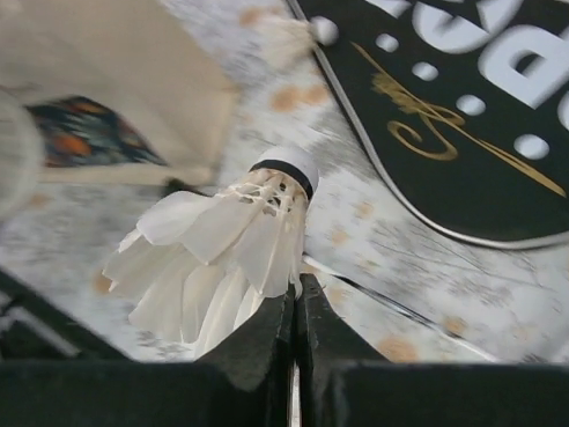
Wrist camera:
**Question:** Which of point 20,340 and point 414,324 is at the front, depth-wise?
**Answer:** point 414,324

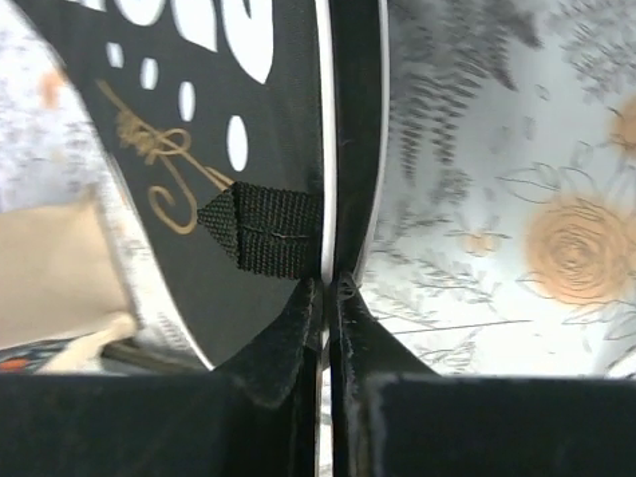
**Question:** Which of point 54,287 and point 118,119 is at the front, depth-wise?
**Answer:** point 118,119

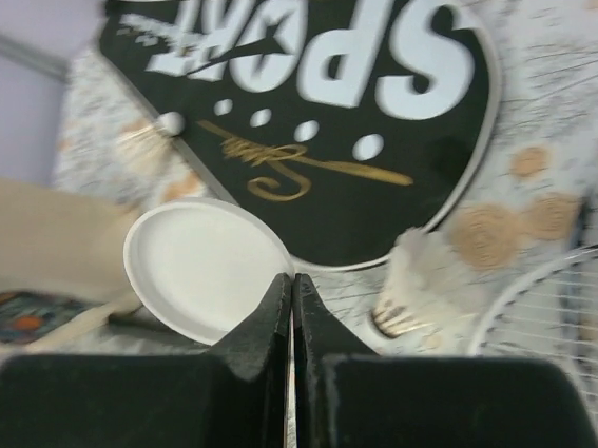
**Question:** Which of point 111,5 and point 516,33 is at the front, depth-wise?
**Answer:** point 516,33

